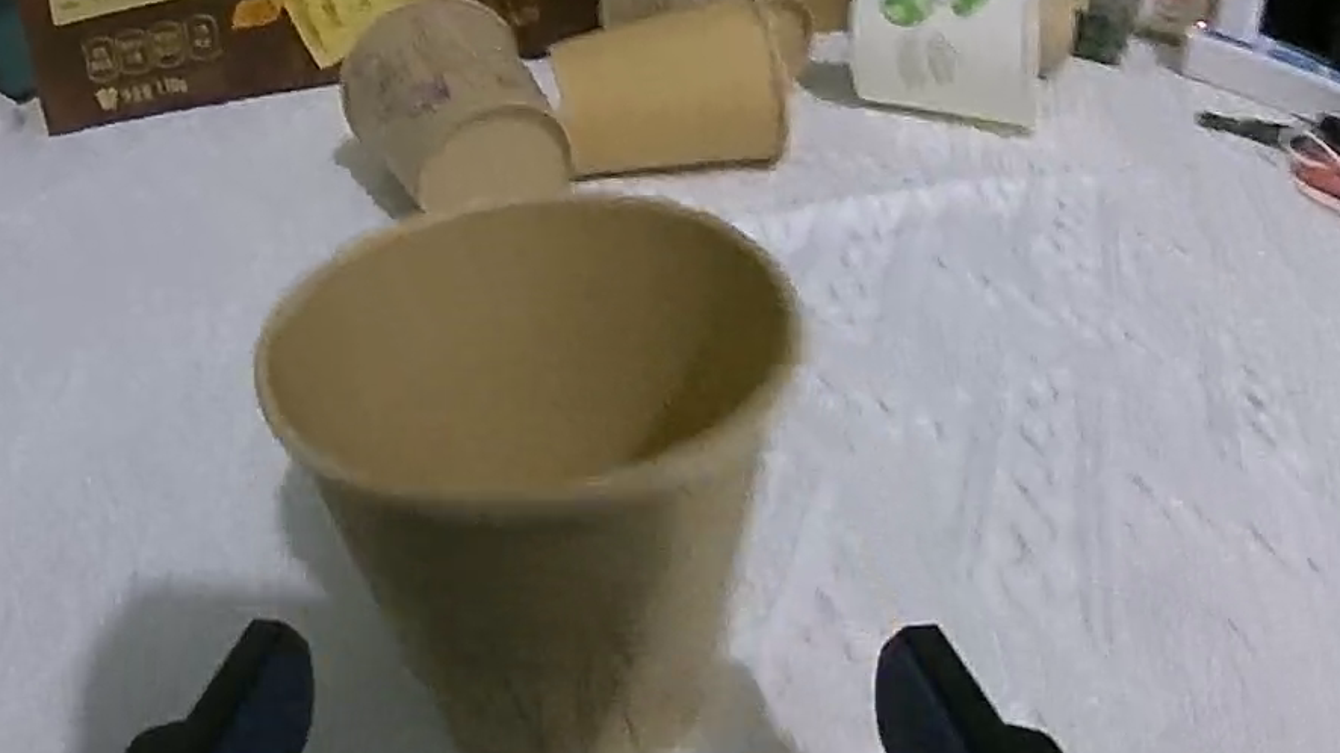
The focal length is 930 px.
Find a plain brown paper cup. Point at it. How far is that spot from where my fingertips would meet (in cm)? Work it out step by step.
Where the fingertips would meet: pixel (597, 640), depth: about 12.9 cm
Plain brown paper cup: pixel (670, 92), depth: about 31.9 cm
Ahead = object depth - fingertip depth = 31.9 - 12.9 = 19.0 cm
Right of the fingertips: about 2.8 cm
Down from the fingertips: about -14.0 cm
Straight-line distance = sqrt(ahead^2 + right^2 + down^2) = sqrt(19.0^2 + 2.8^2 + (-14.0)^2) = 23.8 cm
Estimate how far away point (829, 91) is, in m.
0.420
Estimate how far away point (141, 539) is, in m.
0.206
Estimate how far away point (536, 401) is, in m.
0.165
